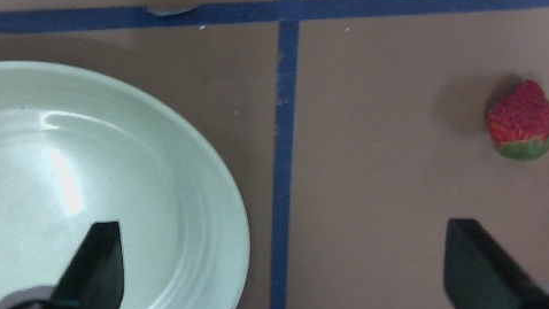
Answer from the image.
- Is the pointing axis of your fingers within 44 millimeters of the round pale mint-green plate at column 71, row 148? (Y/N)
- N.
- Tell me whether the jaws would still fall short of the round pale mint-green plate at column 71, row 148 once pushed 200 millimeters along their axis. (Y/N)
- N.
